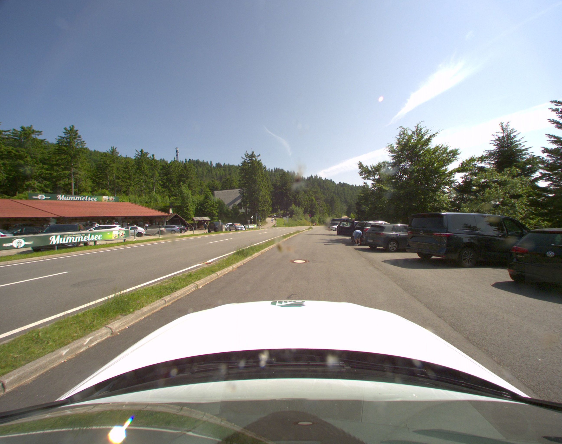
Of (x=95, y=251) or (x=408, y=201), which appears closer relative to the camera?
(x=95, y=251)

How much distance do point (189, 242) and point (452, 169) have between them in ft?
64.0

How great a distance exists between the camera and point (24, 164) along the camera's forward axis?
156ft

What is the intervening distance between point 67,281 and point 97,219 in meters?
41.8

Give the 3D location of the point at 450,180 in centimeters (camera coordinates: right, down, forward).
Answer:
(1234, -295, 1568)

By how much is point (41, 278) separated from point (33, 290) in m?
1.38

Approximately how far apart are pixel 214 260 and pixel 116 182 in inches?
3288

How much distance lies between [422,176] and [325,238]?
8902 millimetres

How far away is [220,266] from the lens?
6463 mm

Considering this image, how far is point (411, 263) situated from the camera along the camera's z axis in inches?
301

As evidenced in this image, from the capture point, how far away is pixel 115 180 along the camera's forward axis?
69913 mm

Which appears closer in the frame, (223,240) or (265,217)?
(223,240)

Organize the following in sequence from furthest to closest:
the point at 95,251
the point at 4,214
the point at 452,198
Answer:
1. the point at 4,214
2. the point at 452,198
3. the point at 95,251

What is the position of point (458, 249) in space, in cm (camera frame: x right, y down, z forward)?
(591, 96, 718)

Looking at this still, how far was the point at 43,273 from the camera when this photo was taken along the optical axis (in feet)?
20.3

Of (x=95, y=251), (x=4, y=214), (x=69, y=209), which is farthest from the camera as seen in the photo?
(x=69, y=209)

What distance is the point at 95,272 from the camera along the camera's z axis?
20.7 ft

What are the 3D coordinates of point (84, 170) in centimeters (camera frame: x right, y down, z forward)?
(-6125, -1509, 6434)

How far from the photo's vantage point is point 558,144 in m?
9.47

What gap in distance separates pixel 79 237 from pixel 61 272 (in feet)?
20.6

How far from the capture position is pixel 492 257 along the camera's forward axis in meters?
7.34

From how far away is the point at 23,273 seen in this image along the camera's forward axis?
6232mm

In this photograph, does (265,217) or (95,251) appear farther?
(265,217)
